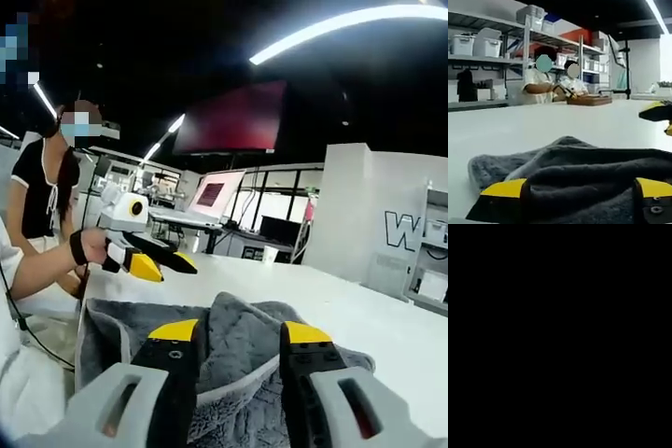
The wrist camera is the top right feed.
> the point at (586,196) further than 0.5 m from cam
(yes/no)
No
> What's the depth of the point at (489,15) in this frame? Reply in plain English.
Close to 2.69 m.
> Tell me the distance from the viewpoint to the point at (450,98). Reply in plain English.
Estimated at 2.04 m.
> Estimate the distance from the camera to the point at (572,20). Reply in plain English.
Roughly 4.30 m from the viewpoint.
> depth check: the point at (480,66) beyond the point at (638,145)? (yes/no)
Yes
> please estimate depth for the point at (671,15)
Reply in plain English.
3.79 m or so.
